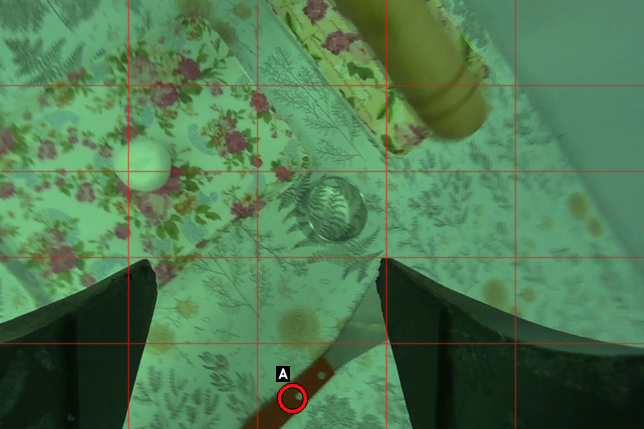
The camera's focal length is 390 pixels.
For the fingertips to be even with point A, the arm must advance 3 centimeters.
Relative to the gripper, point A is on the right.
